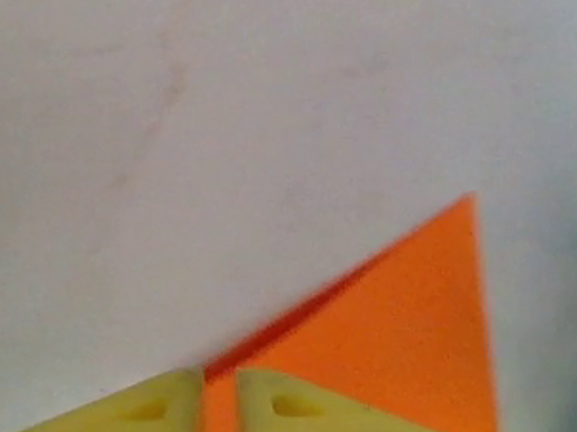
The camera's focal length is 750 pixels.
Looking through the camera, the surface at (448,278) is about 19.7 cm away.
The nearer to the camera, of the surface at (119,210) and the surface at (492,225), is the surface at (119,210).
Of the surface at (265,415) and the surface at (324,257), the lower depth value goes to the surface at (265,415).
Of the surface at (16,398) and the surface at (497,398), the camera is closer to the surface at (16,398).
A straight line from the surface at (492,225) to the surface at (497,398) would be 5.2 cm long.
